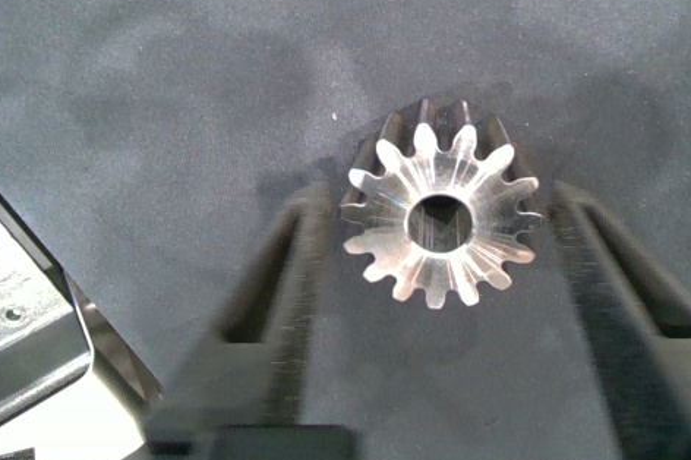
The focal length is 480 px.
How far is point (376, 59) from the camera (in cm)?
13.0
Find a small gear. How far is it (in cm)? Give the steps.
Location: (441, 217)
Endpoints: (391, 140), (489, 283)
Apparent size = sqrt((489 - 391)**2 + (283 - 140)**2) = 173 px
Physical size ~ 4.2 cm
Depth = focal length * physical size / apparent size = 480 * 4.2 / 173 = 11.7 cm
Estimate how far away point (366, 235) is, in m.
0.117
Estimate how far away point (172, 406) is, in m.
0.067
